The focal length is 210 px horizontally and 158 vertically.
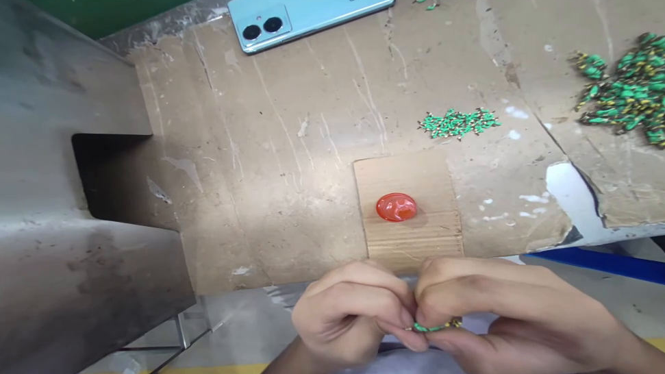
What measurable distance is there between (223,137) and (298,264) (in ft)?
0.689

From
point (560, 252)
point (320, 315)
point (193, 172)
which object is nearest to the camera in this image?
point (320, 315)

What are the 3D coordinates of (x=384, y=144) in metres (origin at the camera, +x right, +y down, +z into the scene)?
(0.053, -0.055, 0.225)

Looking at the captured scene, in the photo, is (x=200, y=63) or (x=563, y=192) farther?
(x=200, y=63)

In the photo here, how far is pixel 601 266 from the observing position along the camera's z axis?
0.670m

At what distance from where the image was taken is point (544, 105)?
0.671 feet

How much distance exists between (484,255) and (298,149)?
0.236 meters

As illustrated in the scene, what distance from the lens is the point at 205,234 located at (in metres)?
0.250

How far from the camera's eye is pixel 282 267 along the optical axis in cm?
23.0

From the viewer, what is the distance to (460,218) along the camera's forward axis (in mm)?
205

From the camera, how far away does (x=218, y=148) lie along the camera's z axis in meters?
0.258

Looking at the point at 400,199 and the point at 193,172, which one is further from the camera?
the point at 193,172

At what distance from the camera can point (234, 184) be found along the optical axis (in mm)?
250

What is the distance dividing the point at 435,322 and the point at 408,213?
0.341 ft

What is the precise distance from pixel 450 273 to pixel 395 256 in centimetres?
10.7

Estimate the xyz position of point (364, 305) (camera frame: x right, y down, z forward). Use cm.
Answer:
(1.6, 7.8, 9.8)

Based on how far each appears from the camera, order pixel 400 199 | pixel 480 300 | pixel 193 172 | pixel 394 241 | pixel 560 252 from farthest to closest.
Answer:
pixel 560 252
pixel 193 172
pixel 394 241
pixel 400 199
pixel 480 300

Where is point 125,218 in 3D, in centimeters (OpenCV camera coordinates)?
(-27.7, 5.7, 28.1)

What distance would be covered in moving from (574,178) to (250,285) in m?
0.356

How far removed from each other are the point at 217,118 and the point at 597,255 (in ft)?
3.742

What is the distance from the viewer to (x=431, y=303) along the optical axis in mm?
94

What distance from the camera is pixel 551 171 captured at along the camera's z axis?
198 millimetres
